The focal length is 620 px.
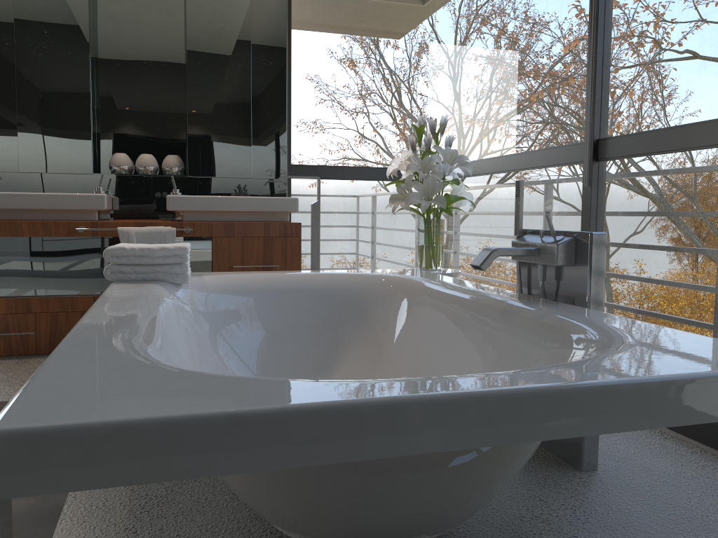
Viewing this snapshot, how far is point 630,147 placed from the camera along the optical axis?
7.88 ft

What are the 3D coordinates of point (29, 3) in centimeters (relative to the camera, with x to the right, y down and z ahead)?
(-188, -148, 354)

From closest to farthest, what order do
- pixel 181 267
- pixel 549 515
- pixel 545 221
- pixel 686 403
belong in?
pixel 686 403, pixel 549 515, pixel 181 267, pixel 545 221

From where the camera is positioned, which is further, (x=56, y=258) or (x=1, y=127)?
(x=1, y=127)

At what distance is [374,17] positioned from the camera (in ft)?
33.0

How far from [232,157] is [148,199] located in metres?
0.57

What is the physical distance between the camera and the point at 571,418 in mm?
948

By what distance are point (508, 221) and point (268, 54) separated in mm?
2360

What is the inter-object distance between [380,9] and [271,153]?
260 inches

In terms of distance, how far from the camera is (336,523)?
119 centimetres

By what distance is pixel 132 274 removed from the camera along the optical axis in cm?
229

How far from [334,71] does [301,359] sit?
484 centimetres

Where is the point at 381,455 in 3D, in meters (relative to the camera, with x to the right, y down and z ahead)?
(0.03, 0.27, 0.86)

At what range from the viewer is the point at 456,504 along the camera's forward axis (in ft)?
3.98

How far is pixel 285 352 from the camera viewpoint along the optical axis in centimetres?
253

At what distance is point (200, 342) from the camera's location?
2.30 metres

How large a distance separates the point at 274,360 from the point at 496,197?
3.34 metres

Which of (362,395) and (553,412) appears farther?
(553,412)

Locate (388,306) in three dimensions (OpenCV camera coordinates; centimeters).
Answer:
(12, 18, 254)

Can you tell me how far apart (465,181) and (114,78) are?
322 cm

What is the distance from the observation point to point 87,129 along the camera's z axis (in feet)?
12.1

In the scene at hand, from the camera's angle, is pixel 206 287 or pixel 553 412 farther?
pixel 206 287

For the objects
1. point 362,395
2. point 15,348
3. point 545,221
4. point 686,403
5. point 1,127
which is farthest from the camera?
point 545,221
